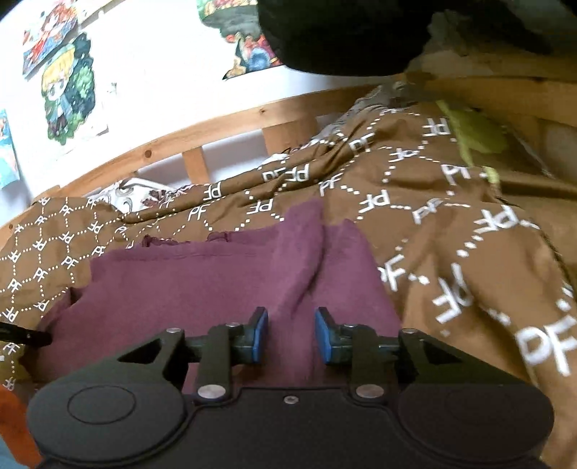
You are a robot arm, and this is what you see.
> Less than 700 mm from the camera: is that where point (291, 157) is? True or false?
true
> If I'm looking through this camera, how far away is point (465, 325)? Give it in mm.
127
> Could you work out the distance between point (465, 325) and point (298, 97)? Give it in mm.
524
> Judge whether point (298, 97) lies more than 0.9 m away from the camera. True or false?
false
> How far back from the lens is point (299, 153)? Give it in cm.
35.5
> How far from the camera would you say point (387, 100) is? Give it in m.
0.366
